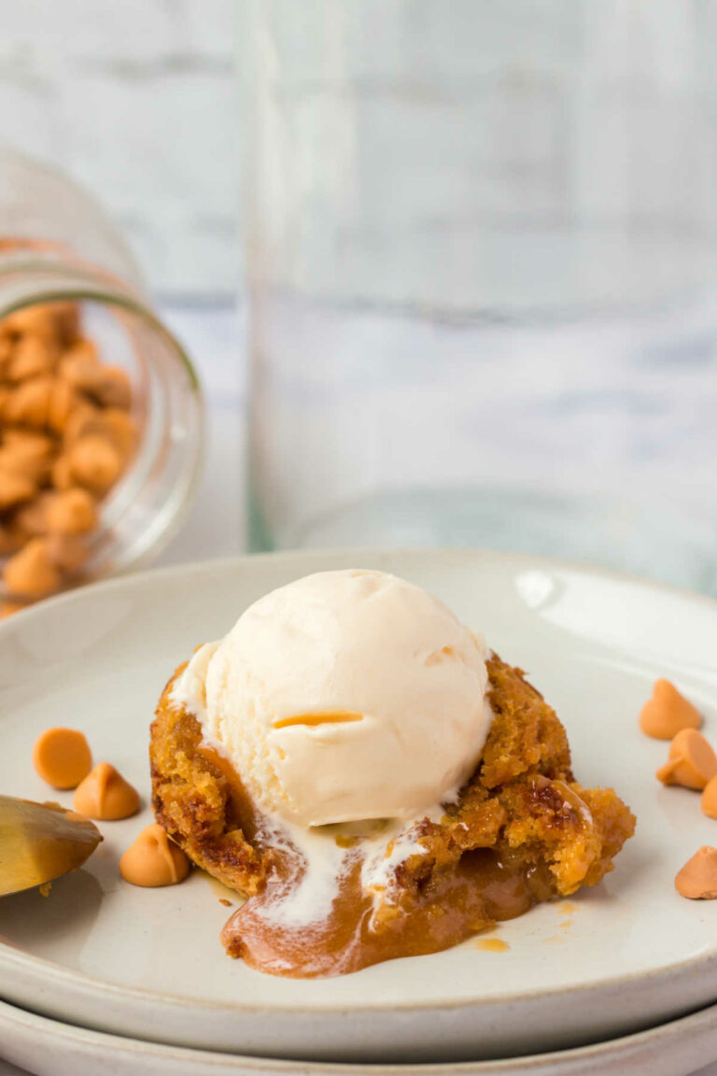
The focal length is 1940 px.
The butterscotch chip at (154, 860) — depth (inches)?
12.4 inches

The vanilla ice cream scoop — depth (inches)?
12.5 inches

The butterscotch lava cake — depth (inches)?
12.4 inches

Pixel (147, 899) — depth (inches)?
12.2 inches

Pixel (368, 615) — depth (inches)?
12.9 inches

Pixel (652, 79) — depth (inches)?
18.5 inches

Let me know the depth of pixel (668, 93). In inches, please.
18.6 inches

